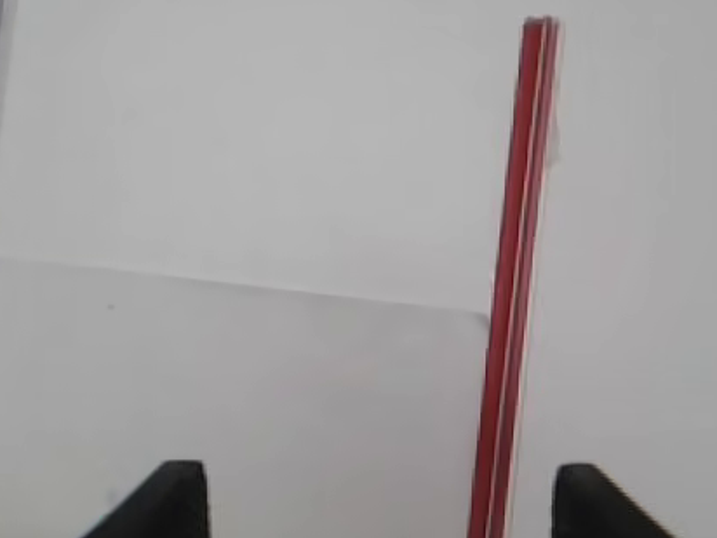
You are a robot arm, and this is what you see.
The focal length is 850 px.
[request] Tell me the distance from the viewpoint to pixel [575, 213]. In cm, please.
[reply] Approx. 25.1 cm
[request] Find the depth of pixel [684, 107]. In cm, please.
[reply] Approx. 25.3 cm
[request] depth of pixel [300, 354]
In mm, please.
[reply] Approx. 250 mm
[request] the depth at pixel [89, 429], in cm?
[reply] Approx. 25.0 cm
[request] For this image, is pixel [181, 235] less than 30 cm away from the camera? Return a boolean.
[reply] True
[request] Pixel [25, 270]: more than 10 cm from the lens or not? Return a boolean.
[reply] True
